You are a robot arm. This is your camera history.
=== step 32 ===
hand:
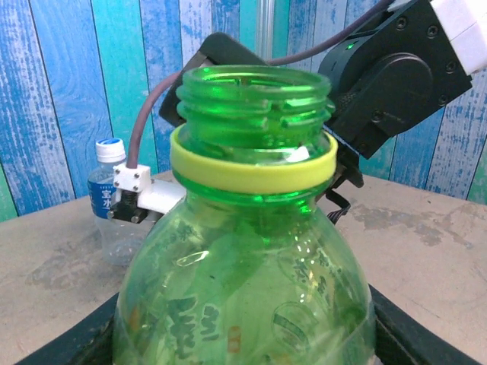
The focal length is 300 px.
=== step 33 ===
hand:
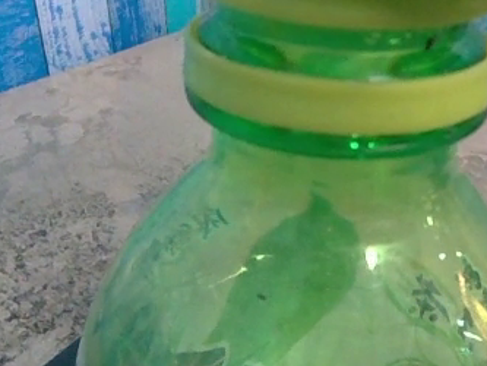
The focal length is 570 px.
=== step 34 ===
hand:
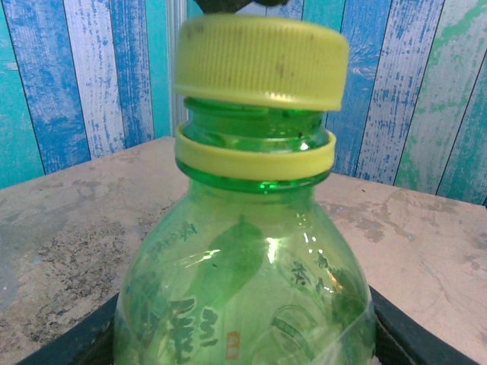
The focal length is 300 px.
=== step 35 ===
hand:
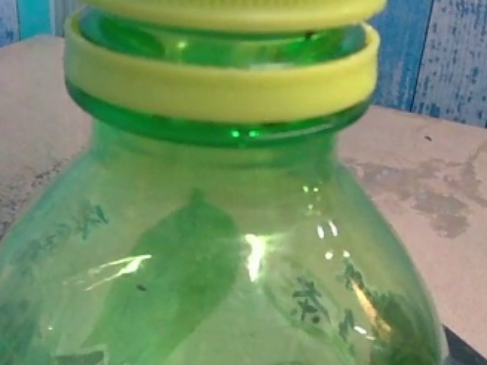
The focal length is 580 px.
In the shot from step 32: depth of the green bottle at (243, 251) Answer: 2.4 inches
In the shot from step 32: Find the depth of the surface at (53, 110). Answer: 20.2 inches
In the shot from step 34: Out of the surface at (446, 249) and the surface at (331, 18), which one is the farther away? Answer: the surface at (331, 18)
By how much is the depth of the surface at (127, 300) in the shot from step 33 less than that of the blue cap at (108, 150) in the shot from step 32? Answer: 10.5 inches
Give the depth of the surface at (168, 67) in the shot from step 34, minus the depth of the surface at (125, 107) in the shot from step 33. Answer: 7.9 inches
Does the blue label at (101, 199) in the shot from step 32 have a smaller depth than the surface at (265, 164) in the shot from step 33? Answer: no
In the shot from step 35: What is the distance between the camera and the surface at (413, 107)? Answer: 26.6 inches
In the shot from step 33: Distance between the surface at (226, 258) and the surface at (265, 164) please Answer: 0.4 inches
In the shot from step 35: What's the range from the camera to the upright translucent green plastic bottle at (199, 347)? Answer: 2.5 inches
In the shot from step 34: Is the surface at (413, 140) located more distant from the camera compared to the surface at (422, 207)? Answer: yes
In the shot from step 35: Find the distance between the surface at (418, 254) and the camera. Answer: 15.4 inches
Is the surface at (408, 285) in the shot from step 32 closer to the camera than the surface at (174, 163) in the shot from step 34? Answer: yes
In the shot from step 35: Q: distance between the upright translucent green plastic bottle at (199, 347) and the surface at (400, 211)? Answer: 15.5 inches
